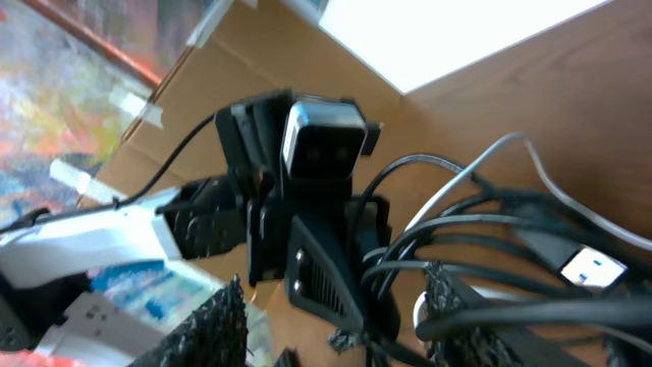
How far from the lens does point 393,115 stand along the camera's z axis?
3.342ft

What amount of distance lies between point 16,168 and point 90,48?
36.7 centimetres

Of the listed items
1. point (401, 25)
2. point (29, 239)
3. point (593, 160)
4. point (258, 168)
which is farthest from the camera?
point (401, 25)

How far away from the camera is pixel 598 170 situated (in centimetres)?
32.6

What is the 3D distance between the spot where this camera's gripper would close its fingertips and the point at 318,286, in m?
0.099

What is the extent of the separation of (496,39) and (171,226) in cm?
68.3

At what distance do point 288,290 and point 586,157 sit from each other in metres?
0.342

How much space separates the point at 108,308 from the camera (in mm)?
399

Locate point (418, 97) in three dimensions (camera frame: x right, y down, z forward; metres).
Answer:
(0.270, -0.239, 0.933)

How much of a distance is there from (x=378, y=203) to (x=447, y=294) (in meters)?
0.162

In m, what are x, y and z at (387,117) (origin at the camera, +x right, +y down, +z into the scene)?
(0.209, -0.207, 1.068)

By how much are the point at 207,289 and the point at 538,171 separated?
2.932 ft

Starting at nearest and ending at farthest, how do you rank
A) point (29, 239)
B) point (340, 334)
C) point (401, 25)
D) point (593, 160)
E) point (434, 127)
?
point (340, 334), point (29, 239), point (593, 160), point (434, 127), point (401, 25)

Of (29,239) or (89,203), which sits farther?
(89,203)

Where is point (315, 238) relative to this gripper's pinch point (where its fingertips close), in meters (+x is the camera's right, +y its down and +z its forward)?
(-0.004, -0.003, 0.094)

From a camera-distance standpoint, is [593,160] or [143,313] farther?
[143,313]

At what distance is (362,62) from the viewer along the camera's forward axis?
1.043m

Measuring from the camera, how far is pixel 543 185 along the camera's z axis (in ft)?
1.225

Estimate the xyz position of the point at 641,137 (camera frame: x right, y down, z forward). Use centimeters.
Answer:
(30.1, -4.2, 30.9)

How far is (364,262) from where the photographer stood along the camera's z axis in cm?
18.0

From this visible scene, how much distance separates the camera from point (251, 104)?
25.8cm

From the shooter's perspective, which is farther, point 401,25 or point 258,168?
point 401,25

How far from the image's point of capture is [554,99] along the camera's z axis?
440 millimetres

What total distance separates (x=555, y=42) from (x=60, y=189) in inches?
45.31

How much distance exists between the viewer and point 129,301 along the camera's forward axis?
92.5 centimetres

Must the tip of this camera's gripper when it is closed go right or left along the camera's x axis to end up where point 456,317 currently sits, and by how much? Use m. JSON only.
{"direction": "right", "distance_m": 0.029}

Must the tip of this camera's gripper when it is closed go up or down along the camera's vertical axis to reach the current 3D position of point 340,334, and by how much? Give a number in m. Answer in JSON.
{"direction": "down", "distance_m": 0.043}
